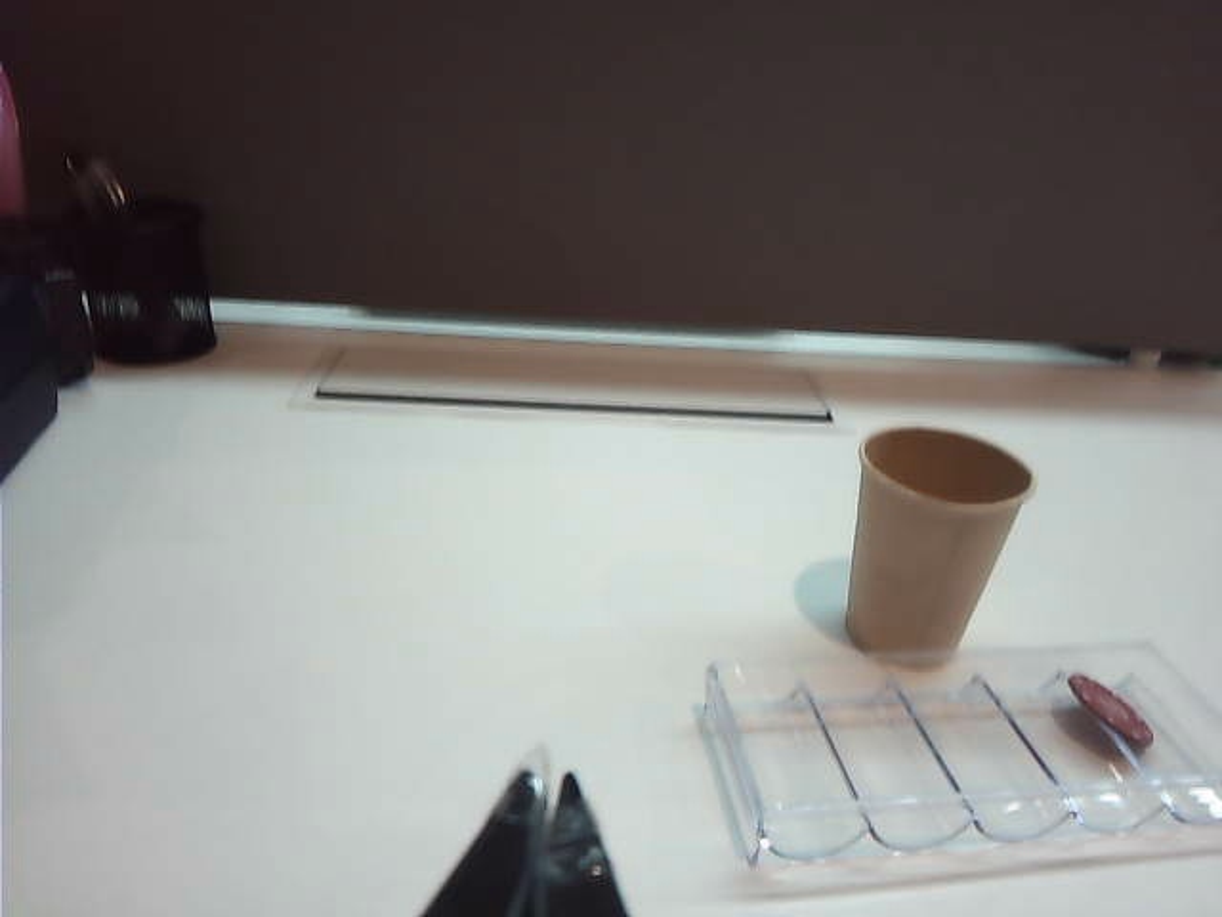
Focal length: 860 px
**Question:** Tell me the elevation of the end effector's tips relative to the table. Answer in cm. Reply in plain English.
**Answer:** I'd estimate 18.4 cm.

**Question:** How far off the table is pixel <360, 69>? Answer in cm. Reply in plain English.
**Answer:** Its height is 20.0 cm.

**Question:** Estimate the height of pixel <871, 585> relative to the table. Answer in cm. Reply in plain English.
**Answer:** It's 3.8 cm up.

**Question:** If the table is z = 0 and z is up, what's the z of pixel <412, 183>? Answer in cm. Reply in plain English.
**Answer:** It's 12.5 cm up.

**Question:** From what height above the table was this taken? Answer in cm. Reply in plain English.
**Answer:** It's 26.3 cm up.

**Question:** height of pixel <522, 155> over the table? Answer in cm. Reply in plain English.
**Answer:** Its height is 15.1 cm.

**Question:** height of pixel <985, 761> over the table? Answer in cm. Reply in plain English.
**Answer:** Its height is 0.0 cm.

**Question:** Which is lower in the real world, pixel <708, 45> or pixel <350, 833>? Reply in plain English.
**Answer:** It's pixel <350, 833>.

